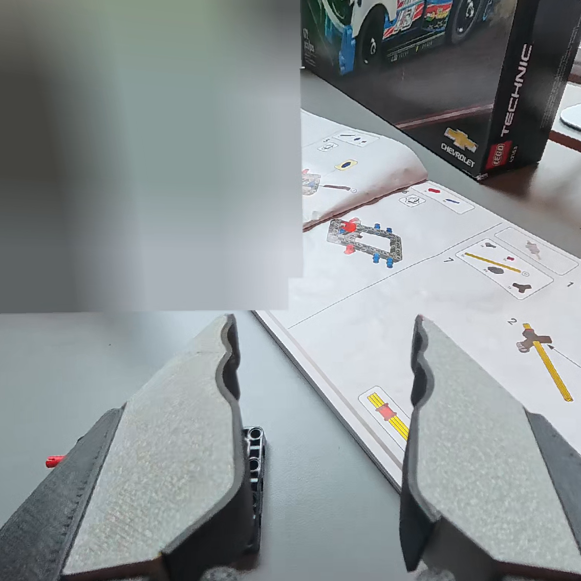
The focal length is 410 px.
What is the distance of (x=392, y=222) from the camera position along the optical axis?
312mm

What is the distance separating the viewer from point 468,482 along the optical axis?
67 mm

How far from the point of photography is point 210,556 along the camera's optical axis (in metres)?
0.063

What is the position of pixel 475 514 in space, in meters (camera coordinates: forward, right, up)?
(0.061, 0.031, -0.038)

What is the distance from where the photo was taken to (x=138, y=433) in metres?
0.084

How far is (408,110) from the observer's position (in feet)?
1.399

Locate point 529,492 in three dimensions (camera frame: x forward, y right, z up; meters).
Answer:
(0.064, 0.042, -0.036)

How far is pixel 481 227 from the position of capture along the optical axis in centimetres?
29.6

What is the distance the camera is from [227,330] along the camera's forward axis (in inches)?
4.90

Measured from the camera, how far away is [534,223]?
0.299 metres

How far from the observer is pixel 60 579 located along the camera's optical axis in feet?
0.186

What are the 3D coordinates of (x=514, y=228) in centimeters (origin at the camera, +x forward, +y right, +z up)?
(29.0, 16.1, 4.2)

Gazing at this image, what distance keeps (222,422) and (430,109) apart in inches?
15.20
